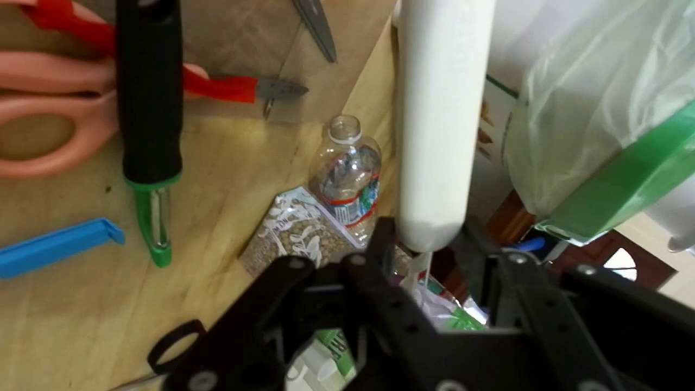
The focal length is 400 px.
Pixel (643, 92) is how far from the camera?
The depth is 7.8 inches.
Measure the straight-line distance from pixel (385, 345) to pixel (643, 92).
Looks like 7.8 inches.
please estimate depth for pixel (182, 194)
Maybe 10.9 inches.
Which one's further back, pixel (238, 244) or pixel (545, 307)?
Pixel (238, 244), it's more distant.
